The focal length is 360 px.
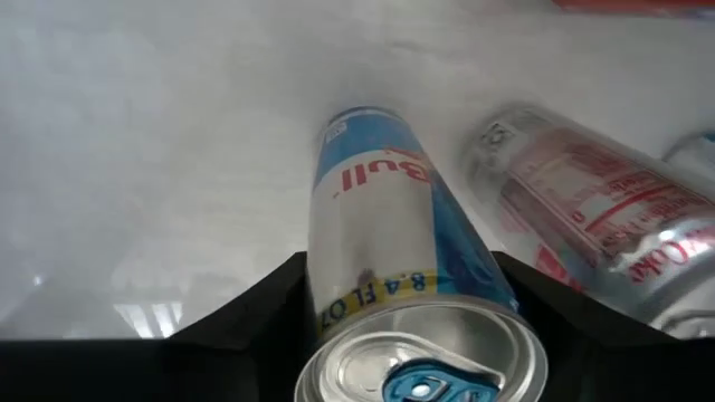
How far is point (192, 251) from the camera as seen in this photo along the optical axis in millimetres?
211

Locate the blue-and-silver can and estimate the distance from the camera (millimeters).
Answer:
(390, 257), 82 millimeters

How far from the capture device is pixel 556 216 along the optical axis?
0.123 metres

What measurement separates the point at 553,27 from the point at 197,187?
0.195 meters

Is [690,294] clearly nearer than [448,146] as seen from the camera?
Yes

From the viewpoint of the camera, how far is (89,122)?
169 millimetres

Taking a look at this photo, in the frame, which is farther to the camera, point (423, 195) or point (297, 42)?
point (297, 42)

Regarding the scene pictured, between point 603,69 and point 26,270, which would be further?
point 26,270

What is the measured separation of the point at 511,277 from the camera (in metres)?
0.086

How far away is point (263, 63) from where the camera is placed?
16.4 cm

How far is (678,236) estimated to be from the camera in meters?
0.096

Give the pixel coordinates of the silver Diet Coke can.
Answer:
(591, 212)

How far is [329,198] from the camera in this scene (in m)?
0.116

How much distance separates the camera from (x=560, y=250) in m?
0.116

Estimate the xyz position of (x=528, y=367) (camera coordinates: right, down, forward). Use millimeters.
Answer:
(35, 34, 74)

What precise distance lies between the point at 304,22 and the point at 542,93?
124mm

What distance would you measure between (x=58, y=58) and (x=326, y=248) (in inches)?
6.07

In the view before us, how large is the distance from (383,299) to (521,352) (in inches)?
1.28

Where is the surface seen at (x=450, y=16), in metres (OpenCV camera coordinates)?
(0.041, -0.086, 0.164)
